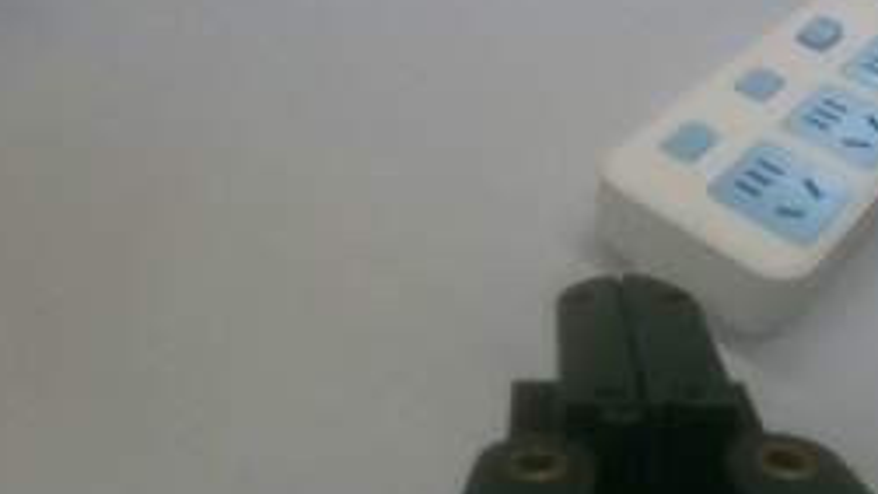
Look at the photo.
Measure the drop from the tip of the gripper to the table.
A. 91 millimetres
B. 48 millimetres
A
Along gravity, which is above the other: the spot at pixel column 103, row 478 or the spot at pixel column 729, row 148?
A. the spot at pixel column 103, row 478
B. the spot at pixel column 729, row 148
B
